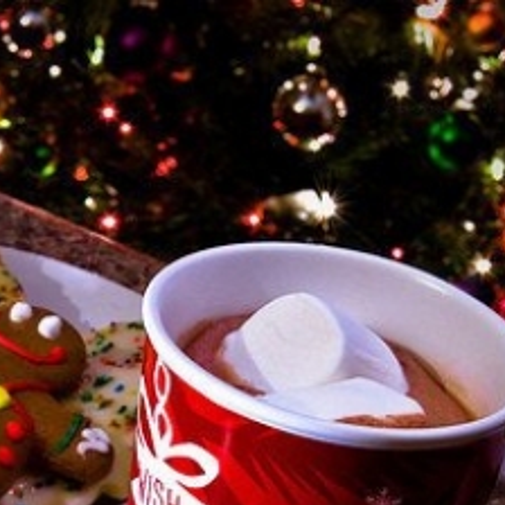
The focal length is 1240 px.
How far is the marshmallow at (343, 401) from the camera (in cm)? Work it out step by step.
Opposite edges: (269, 403), (408, 395)
True size ≈ 4.5 cm
Size in pixels = sqrt((408 - 269)^2 + (403 - 395)^2) = 139 px
Distance from the camera = focal length * true size / size in pixels = 1240 * 4.5 / 139 = 40.1 cm
